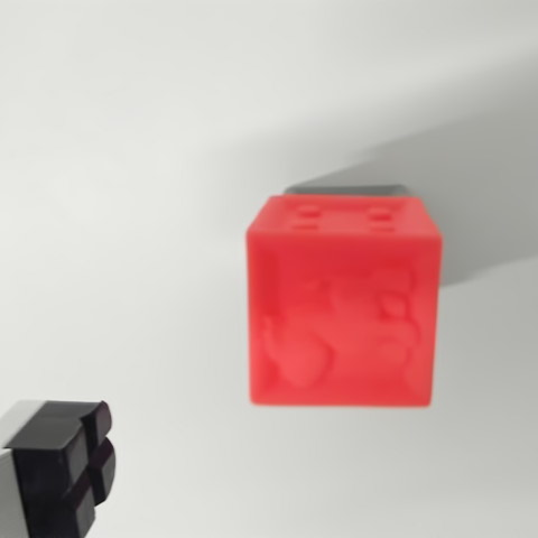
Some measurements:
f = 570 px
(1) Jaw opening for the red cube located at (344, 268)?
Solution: 5 cm
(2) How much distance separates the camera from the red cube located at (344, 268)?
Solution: 15 cm
